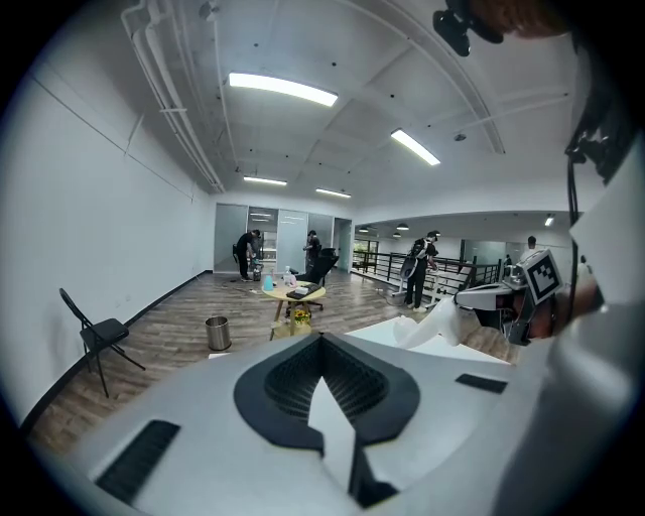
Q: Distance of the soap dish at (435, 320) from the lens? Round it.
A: Roughly 23 cm
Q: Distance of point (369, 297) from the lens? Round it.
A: Roughly 333 cm
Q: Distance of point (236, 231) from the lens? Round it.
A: Roughly 464 cm
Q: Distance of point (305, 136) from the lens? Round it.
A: Roughly 306 cm
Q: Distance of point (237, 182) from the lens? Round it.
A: Roughly 448 cm
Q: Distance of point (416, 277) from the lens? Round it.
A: Roughly 278 cm
